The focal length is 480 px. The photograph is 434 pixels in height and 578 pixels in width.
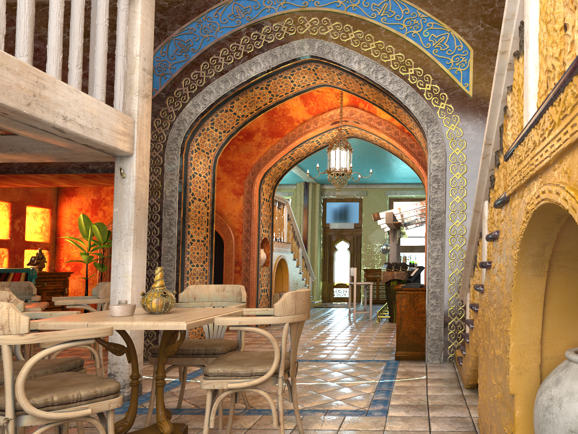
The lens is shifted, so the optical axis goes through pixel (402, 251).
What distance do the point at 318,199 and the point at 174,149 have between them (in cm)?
1076

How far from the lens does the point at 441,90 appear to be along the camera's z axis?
6924mm

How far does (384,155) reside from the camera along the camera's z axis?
13.4 m

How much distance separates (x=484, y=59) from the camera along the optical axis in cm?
691

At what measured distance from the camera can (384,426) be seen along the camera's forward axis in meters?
4.05

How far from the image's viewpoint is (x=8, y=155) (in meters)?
4.83

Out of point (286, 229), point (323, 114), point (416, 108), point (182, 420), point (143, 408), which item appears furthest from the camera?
point (286, 229)

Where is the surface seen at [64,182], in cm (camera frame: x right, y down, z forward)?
(-557, -112, 783)

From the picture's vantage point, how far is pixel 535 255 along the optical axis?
231 cm

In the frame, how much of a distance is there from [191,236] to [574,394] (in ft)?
21.8

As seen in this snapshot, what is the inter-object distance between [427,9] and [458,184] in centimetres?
259

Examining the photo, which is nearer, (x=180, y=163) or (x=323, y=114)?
(x=180, y=163)

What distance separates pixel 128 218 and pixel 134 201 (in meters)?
0.18

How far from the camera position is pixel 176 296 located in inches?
274

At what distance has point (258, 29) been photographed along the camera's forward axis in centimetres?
705

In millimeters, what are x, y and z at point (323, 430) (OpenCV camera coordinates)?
(-645, 1474, 3967)

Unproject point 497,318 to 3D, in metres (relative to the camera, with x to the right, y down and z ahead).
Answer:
(0.60, 0.43, 3.07)

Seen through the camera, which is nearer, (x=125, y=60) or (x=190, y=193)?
(x=125, y=60)

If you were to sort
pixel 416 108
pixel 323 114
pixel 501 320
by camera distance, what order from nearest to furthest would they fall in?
1. pixel 501 320
2. pixel 416 108
3. pixel 323 114

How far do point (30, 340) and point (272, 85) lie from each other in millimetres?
5830

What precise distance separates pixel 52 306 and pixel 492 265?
985 cm

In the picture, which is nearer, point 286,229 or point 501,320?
point 501,320

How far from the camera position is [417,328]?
691cm
